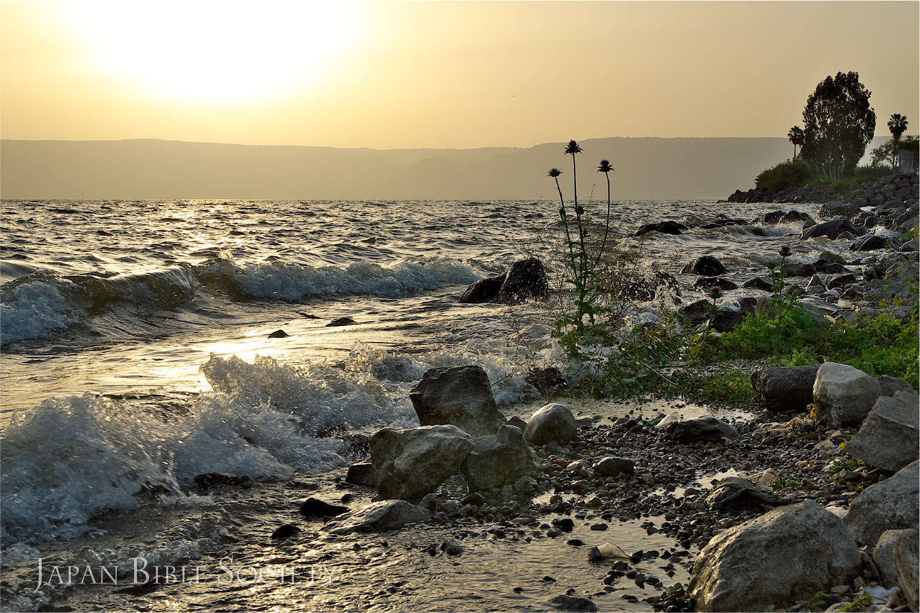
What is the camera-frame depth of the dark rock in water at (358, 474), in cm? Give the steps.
Opposite edges: (344, 479), (372, 479)
True size parallel to the image plane ~ 18.7 cm
Size in pixels = 372 - 344 = 28 px
Focal length ~ 620 px
Distance = focal length * true size / size in pixels = 620 * 18.7 / 28 = 414.1 cm
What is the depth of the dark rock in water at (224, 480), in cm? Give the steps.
Opposite edges: (195, 482), (252, 478)
True size parallel to the image plane ~ 37.0 cm
Size in pixels = sqrt((252 - 195)**2 + (482 - 478)**2) = 57 px
Distance = focal length * true size / size in pixels = 620 * 37.0 / 57 = 402.5 cm
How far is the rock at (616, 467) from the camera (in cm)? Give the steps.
Opposite edges: (593, 466), (634, 466)
True size parallel to the image plane ~ 25.5 cm
Size in pixels = 634 - 593 = 41 px
Distance = focal length * true size / size in pixels = 620 * 25.5 / 41 = 385.6 cm
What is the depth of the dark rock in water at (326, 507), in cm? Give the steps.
Opposite edges: (300, 508), (349, 508)
True size parallel to the image plane ~ 28.5 cm
Size in pixels = 349 - 300 = 49 px
Distance = focal length * true size / size in pixels = 620 * 28.5 / 49 = 360.6 cm
